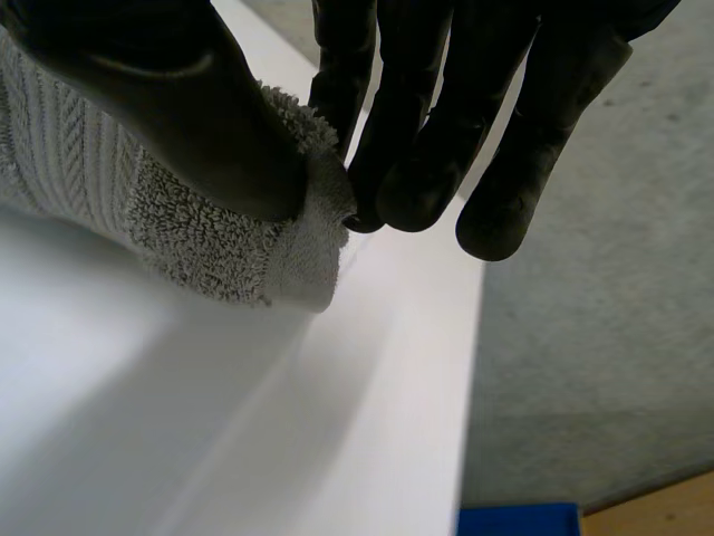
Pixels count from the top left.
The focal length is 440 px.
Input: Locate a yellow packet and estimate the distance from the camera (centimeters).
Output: Not found
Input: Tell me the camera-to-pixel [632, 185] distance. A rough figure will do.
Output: 57 centimeters
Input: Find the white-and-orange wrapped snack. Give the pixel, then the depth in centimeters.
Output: White-and-orange wrapped snack not found
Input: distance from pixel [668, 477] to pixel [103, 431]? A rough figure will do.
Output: 96 centimeters
